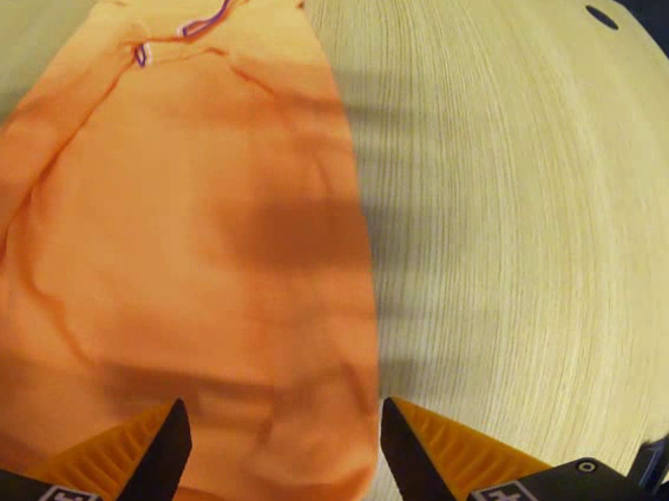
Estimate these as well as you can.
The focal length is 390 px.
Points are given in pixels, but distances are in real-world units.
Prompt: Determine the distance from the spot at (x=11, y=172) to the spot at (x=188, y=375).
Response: Approx. 174 millimetres.

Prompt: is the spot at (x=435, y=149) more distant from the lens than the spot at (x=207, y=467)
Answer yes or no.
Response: Yes.

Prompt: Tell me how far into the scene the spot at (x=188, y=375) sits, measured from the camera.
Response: Approx. 156 millimetres.

